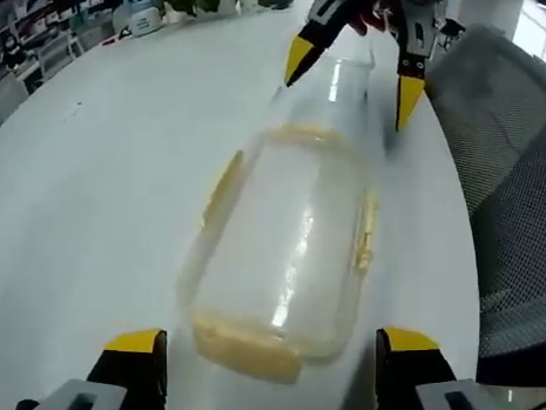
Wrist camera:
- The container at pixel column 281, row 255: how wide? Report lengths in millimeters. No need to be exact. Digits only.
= 118
